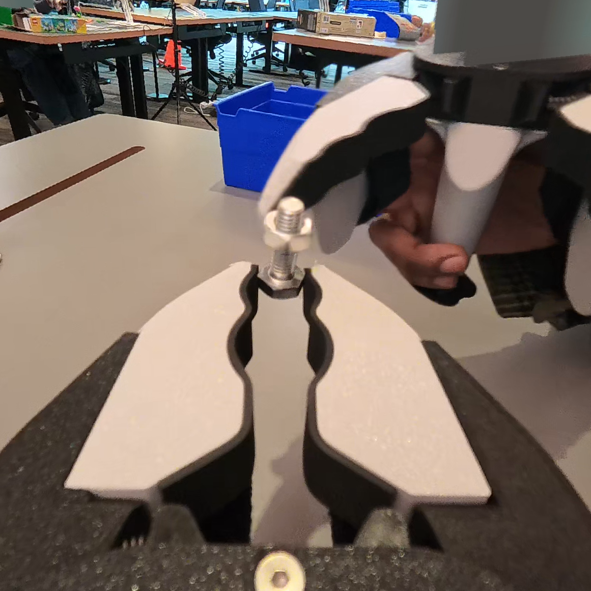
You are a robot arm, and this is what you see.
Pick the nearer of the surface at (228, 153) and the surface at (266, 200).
The surface at (266, 200).
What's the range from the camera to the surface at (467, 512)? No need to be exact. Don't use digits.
Six centimetres.
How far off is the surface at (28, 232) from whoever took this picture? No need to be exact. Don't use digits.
Forty centimetres.
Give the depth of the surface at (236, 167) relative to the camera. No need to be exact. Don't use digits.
Fifty-three centimetres.
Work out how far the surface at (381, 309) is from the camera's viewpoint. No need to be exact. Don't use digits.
Eleven centimetres.
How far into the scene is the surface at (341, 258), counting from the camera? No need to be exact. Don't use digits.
Forty-three centimetres.
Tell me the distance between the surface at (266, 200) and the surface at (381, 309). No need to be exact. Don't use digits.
Five centimetres.
